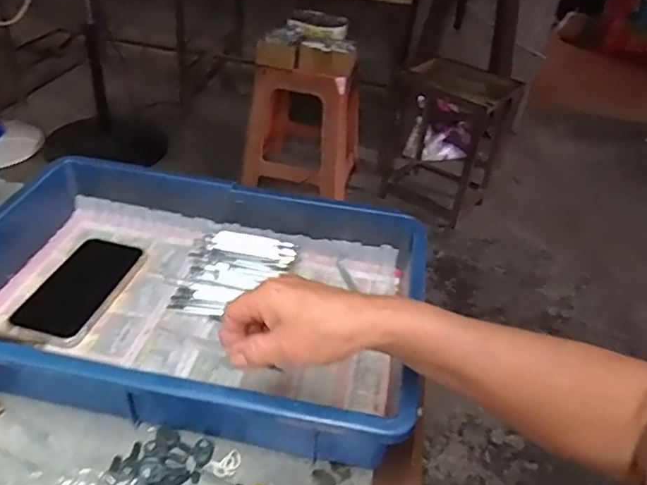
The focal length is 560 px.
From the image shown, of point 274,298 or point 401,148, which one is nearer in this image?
point 274,298

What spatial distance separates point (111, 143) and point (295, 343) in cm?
192.0

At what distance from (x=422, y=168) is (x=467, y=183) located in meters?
0.198

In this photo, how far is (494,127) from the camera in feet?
6.945

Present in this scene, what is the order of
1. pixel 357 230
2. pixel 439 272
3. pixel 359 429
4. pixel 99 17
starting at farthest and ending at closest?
pixel 99 17
pixel 439 272
pixel 357 230
pixel 359 429

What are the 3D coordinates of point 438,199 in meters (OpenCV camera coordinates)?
(0.396, -0.150, 1.934)

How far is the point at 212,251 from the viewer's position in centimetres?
62.7

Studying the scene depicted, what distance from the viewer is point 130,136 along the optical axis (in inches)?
81.71

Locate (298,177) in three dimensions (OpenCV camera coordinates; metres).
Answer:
(-0.080, -0.212, 1.821)

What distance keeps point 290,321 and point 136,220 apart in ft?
1.240

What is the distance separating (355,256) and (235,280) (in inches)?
5.64

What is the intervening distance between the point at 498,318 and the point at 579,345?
4.093ft

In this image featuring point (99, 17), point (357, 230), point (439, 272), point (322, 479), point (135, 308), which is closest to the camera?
point (322, 479)

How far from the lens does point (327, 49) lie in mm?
1625

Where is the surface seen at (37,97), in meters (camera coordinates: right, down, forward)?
(-1.048, -0.531, 2.051)

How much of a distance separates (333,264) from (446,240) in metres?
1.130

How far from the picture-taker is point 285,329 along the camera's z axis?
1.198 feet

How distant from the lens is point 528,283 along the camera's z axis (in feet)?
5.326

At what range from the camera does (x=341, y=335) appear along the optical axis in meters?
0.356

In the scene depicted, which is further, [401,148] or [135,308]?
[401,148]

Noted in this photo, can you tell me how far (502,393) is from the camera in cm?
36.0

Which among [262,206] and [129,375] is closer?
[129,375]

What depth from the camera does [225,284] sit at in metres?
0.591
